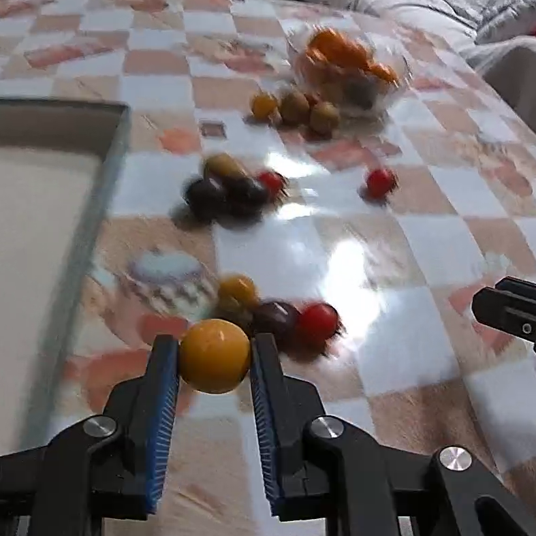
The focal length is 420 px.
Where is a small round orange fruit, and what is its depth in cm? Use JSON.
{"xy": [212, 362], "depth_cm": 11.3}
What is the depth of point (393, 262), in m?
0.25
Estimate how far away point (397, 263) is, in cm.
25.4
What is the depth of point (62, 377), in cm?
18.1
